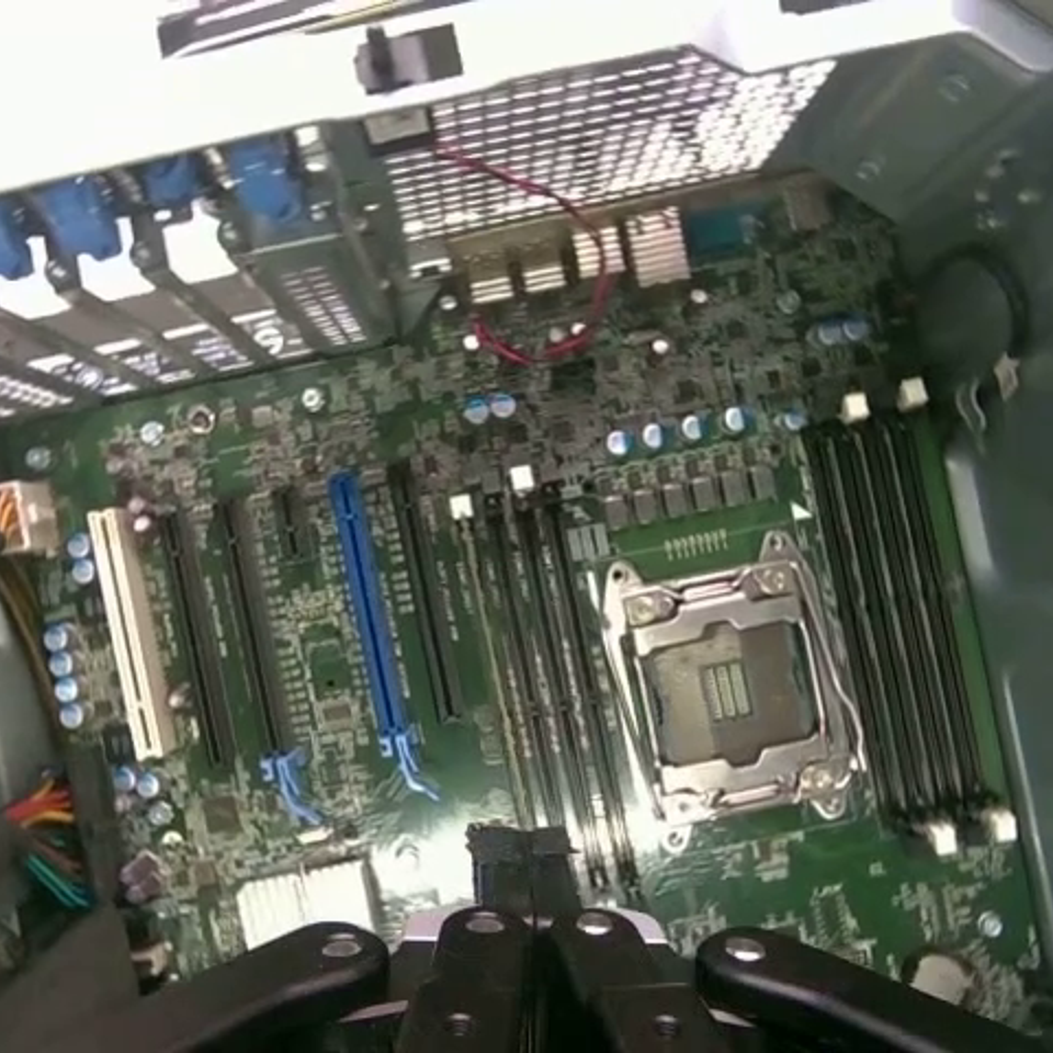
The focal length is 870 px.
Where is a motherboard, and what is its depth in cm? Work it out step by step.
Position in the image: (395, 602)
Edge pixels: (111, 776), (965, 594)
Apparent span = sqrt((965 - 111)^2 + (776 - 594)^2) = 873 px
Real span ≈ 30.5 cm
Depth = focal length * real span / apparent span = 870 * 30.5 / 873 = 30.4 cm
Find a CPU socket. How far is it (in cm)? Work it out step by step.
Position in the image: (740, 722)
Edge pixels: (712, 574), (755, 809)
Apparent span = sqrt((755 - 712)^2 + (809 - 574)^2) = 239 px
Real span ≈ 8.3 cm
Depth = focal length * real span / apparent span = 870 * 8.3 / 239 = 30.2 cm
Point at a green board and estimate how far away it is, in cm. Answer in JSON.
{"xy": [692, 349], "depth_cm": 30.4}
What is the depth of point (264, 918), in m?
0.297
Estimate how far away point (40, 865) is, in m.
0.265
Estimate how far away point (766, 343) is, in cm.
30.3
